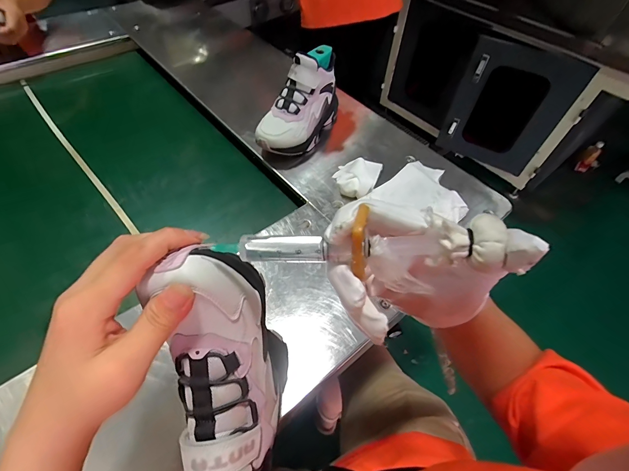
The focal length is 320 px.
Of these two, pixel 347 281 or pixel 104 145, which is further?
pixel 104 145

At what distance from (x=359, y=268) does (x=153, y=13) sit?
1.23 meters

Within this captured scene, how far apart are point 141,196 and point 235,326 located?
1.529 ft

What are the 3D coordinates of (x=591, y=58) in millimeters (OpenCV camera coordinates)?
(1067, -684, 1228)

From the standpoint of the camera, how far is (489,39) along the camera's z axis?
58.84 inches

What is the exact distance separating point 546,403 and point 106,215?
655 millimetres

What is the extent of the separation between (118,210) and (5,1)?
619 mm

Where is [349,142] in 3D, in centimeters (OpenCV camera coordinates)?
(7.3, -19.2, 65.7)

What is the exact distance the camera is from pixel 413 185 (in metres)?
0.55

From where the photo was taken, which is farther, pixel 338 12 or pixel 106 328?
pixel 338 12

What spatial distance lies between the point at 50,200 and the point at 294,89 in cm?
72.4

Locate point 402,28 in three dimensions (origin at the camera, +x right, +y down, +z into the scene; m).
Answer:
(0.446, -1.050, 1.614)

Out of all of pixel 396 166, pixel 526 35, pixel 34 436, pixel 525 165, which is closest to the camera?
pixel 34 436

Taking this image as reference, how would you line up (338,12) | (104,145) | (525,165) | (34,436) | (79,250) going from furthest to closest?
(525,165) → (338,12) → (104,145) → (79,250) → (34,436)

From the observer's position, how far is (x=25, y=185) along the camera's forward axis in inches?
31.71

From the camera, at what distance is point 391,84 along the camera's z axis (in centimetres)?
184.8

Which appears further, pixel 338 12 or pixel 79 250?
pixel 338 12

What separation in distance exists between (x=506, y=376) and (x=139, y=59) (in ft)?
3.46

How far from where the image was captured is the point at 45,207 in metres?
0.83

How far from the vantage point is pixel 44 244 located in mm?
827

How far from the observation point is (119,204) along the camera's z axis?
57.2 cm

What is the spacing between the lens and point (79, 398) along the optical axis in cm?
17.7

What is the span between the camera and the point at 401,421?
515mm
